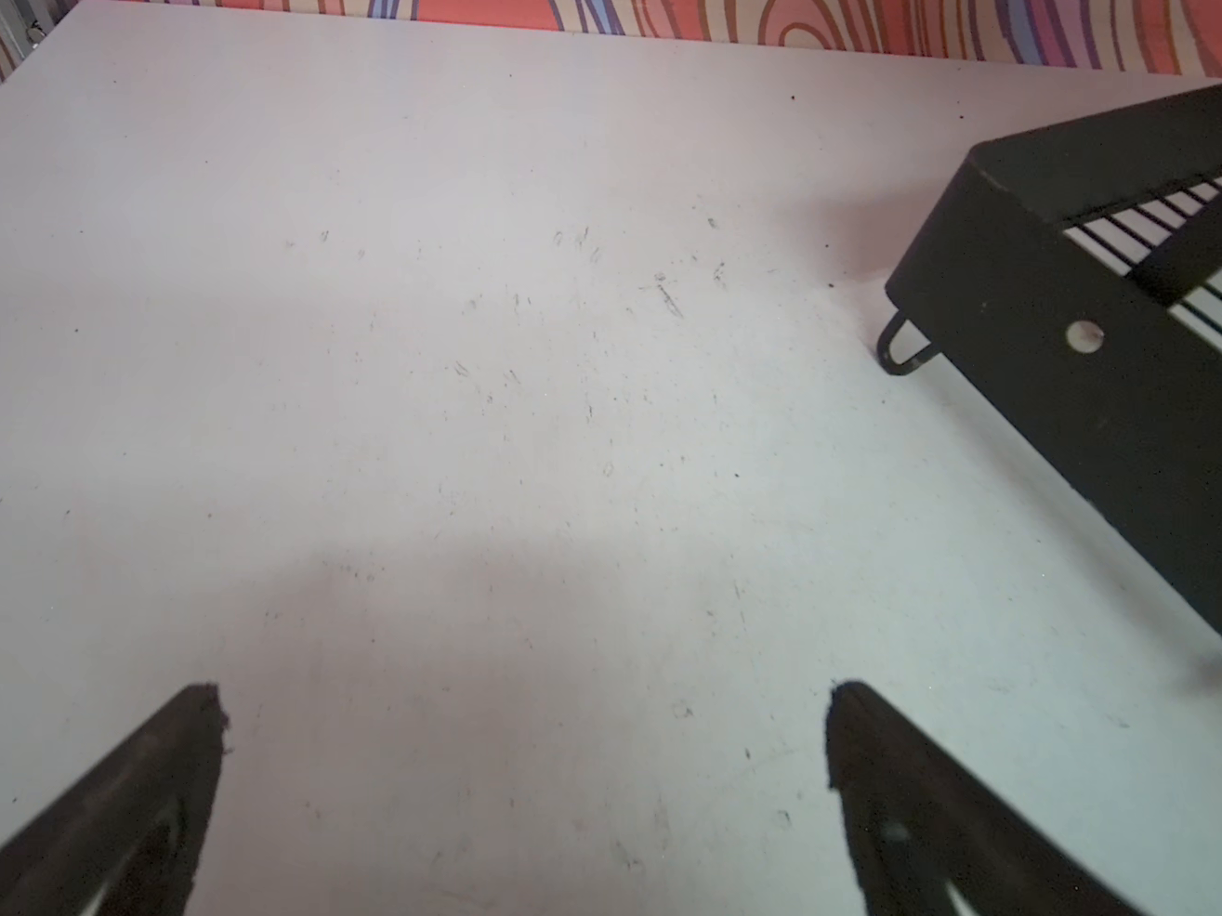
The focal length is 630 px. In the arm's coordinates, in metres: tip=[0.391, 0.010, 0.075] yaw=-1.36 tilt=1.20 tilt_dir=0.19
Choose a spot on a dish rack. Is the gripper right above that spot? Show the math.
Dish rack: at (1171, 419)
Going straight down, the gripper lands at: (497, 809)
Gap right in the image: about 0.160 m
Gap up in the image: about 0.067 m
Image right, in the arm's axes = (cos(yaw), sin(yaw)) = (cos(-1.36), sin(-1.36)) = (0.209, -0.978)
Image up, in the arm's axes = (-sin(yaw), cos(yaw)) = (0.978, 0.209)
Move = gap right * image right + gap up * image up = 0.160 * (0.209, -0.978) + 0.067 * (0.978, 0.209) = (0.099, -0.142) m
Target = tip + move = (0.391, 0.010) + (0.099, -0.142) = (0.490, -0.132) m
Length of the move = sqrt(0.099^2 + (-0.142)^2) = 0.173 m
Lined up (within 0.02 m)? 0.173 >= 0.02, so no
